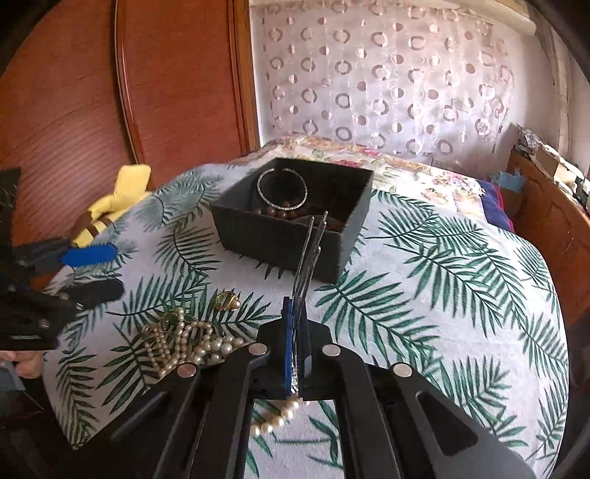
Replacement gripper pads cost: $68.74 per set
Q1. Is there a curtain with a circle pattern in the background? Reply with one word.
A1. Yes

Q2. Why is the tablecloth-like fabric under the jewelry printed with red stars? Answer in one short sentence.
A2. It isn't printed with red stars; it has green leaves on a pale background.

Q3. Can you tell how far the leaf-print bedspread at 443,295 is from the camera (cm)?
A3. 17.1

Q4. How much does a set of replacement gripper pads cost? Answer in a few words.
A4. $68.74 per set

Q5. camera to the spot at pixel 280,302 distance pls
(in cm)
A5. 18.4

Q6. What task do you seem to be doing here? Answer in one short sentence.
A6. I seem to be sorting jewelry into a box.

